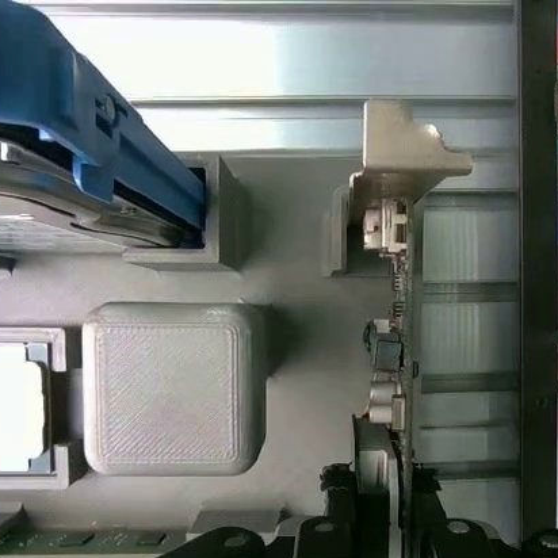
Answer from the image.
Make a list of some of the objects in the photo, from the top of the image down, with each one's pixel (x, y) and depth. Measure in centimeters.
gray holder block: [228, 210], 19.5 cm
gray holder block: [343, 252], 18.7 cm
gray plastic box: [169, 389], 8.5 cm
gray holder block: [264, 523], 21.6 cm

